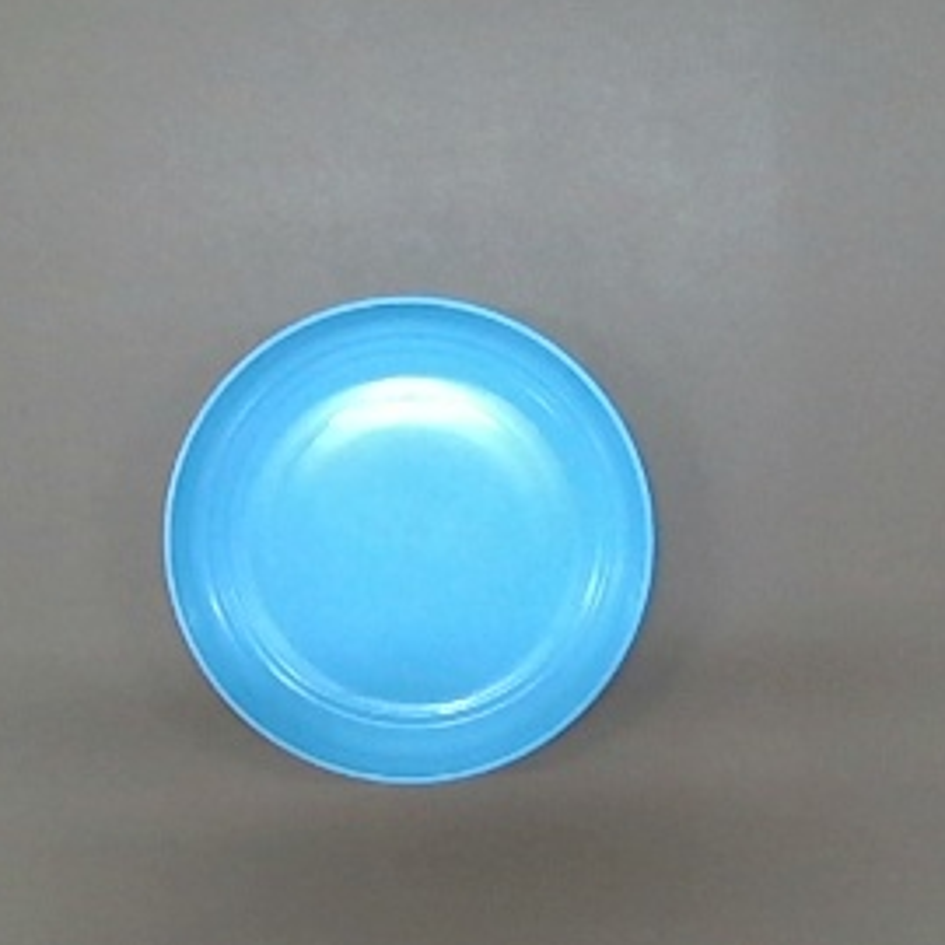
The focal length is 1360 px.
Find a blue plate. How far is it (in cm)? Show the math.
Position in the image: (411, 537)
Edge pixels: (166, 540), (652, 540)
Size in pixels = 652 - 166 = 486 px
True size ~ 19.7 cm
Depth = focal length * true size / size in pixels = 1360 * 19.7 / 486 = 55.1 cm
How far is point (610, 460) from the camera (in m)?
0.552
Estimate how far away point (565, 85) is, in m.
0.555
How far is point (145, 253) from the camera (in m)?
0.564
